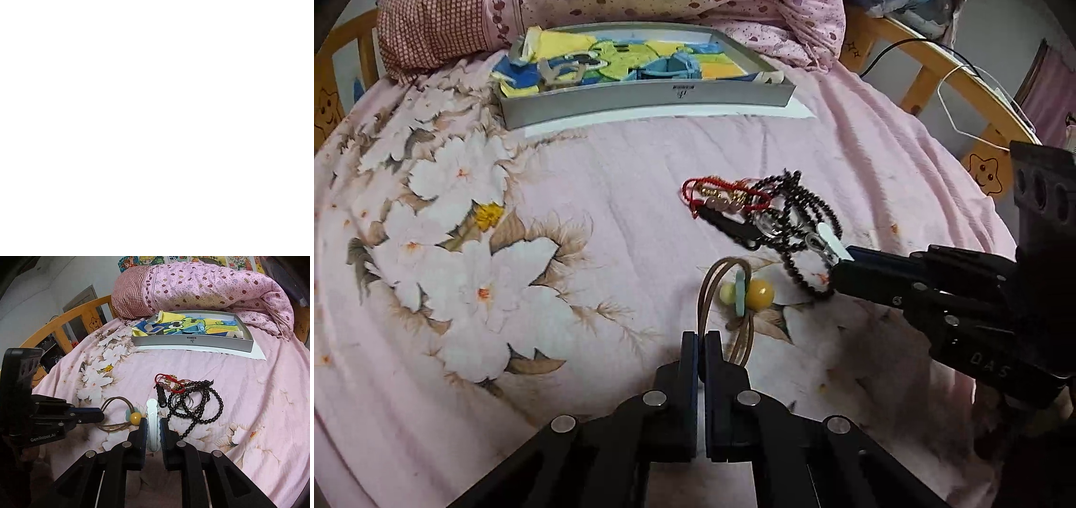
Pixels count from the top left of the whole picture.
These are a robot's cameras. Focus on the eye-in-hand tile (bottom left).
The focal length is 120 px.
Operator: Please determine how far apart the bead near 135,418 and the wooden bed rail near 73,313 are. Roughly is fine.
Robot: 62 centimeters.
Operator: Not the pixel distance, the real one: how far is the white hair clip near 153,422 from the grey tray near 194,342? Roughly is fine.
Robot: 24 centimeters.
Operator: Is it the case that the grey tray near 194,342 lies farther from the camera than the white hair clip near 153,422?
Robot: Yep.
Operator: Which is closest to the camera between the black clip near 162,395 and the bead near 135,418?
Robot: The bead.
Operator: Depth check: is the point at 87,309 in front of the wooden bed rail near 73,313 from the camera's point of view?
Robot: Nope.
Operator: If I'm looking through this camera, how far away is the point at 138,344? Roughly is fine.
Robot: 34 centimeters.
